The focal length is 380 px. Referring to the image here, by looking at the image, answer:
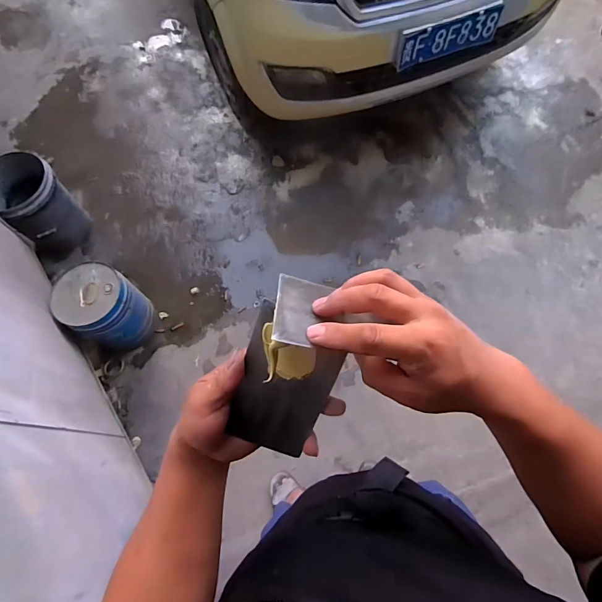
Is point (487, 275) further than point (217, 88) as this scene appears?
No

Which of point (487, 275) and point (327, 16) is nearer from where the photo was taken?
point (327, 16)

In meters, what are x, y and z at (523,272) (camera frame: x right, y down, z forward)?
(1.008, -0.130, 1.735)

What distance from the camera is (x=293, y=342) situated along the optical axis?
0.884 ft

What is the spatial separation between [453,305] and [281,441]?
1492 millimetres

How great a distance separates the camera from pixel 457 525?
0.393 m

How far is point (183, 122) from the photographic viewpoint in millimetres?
2193

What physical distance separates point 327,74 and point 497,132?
1.175 metres

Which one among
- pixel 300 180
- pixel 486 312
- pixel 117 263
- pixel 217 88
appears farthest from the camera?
pixel 217 88

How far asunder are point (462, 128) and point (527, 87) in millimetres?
541

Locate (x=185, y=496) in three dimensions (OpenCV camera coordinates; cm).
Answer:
(-10.6, 17.9, 35.2)

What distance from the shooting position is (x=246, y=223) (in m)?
1.923

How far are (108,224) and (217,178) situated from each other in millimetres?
598

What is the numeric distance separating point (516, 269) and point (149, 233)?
1.760 m

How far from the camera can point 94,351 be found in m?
1.700

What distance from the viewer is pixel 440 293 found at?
170.5 cm

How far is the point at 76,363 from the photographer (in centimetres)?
131.4

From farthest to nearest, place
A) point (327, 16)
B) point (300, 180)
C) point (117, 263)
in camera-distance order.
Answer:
1. point (300, 180)
2. point (117, 263)
3. point (327, 16)

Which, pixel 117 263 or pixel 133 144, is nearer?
pixel 117 263

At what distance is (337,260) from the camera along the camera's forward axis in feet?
6.152

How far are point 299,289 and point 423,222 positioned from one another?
1.749 m

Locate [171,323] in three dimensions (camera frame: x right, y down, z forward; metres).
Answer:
(-0.590, 0.103, 1.743)

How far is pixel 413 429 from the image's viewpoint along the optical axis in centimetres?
139.6
